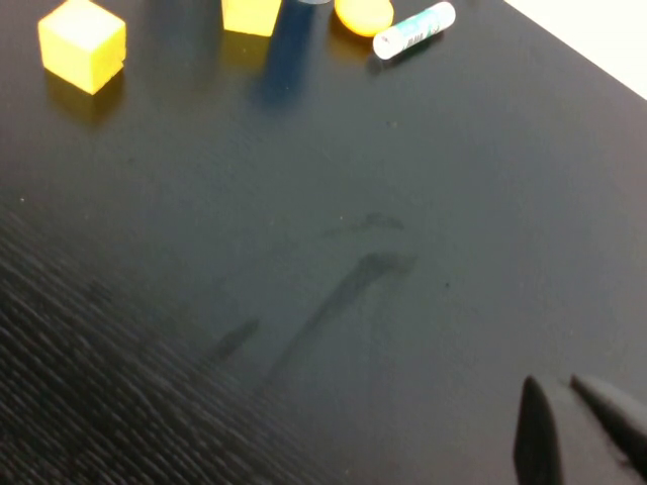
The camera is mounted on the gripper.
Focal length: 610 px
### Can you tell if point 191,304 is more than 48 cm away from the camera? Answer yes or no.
No.

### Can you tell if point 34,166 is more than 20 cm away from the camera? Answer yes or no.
Yes.

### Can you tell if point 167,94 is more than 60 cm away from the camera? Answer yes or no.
No.

